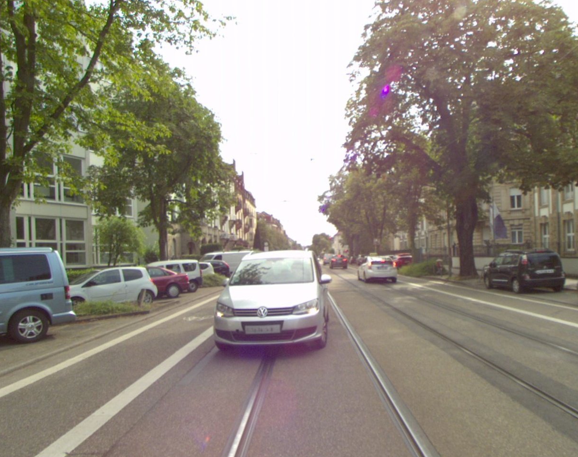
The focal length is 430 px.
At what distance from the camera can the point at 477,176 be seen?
2446cm

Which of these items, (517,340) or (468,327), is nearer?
(517,340)

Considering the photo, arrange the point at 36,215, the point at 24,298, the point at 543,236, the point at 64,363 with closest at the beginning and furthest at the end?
the point at 64,363 < the point at 24,298 < the point at 36,215 < the point at 543,236

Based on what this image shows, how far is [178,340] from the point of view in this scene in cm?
904

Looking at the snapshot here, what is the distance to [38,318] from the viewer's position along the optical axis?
911 cm

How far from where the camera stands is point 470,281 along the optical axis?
21.7 meters

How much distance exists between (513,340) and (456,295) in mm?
8670

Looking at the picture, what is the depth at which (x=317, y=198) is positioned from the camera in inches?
2817

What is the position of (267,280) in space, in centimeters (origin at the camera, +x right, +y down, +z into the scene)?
(-43, 107, 871)

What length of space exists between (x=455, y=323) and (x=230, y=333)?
19.5 ft

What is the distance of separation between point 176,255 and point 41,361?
124 feet

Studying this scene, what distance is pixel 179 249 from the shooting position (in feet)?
148

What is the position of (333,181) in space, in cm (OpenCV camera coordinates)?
(722, -740, 7042)

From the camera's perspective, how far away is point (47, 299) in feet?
29.6

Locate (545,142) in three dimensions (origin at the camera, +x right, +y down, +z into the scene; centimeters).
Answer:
(1200, -395, 2034)

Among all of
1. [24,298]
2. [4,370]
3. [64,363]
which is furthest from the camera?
[24,298]

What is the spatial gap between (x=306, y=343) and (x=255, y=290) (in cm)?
153

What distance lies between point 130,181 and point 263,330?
16.2m

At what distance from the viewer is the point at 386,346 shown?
764 centimetres

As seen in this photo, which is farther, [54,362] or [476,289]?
[476,289]

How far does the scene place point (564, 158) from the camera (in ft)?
54.7

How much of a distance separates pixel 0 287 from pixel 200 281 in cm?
1330

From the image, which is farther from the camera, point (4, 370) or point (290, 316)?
point (4, 370)
